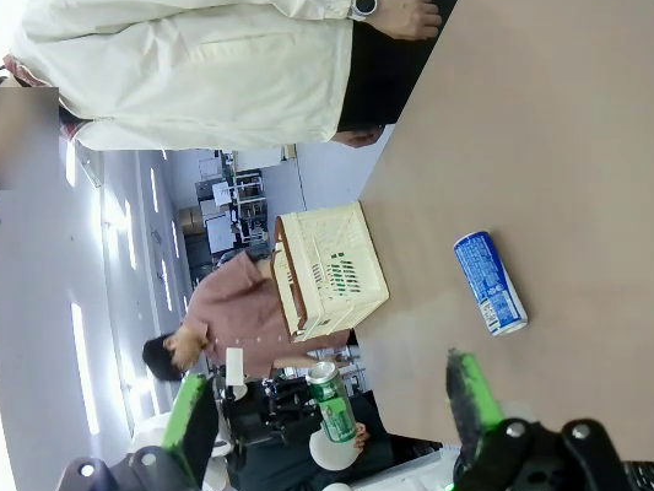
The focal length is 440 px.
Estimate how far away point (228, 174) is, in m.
5.136
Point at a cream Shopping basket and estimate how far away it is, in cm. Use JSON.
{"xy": [329, 279], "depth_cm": 97.8}
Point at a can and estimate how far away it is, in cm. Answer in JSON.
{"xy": [498, 302], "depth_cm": 52.3}
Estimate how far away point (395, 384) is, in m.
1.074
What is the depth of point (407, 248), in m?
0.855
